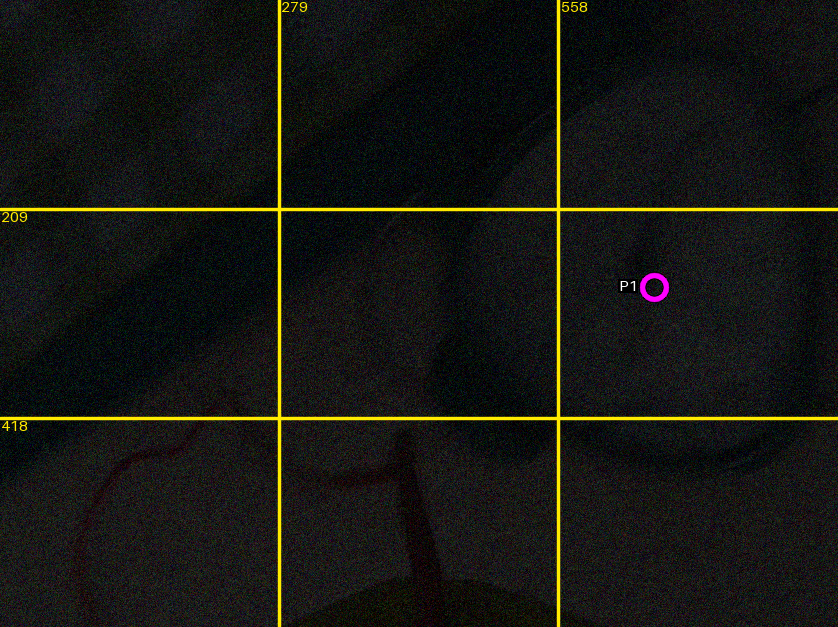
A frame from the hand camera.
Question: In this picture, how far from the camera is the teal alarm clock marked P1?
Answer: 16.6 cm

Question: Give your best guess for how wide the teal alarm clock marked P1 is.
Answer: 7.4 cm

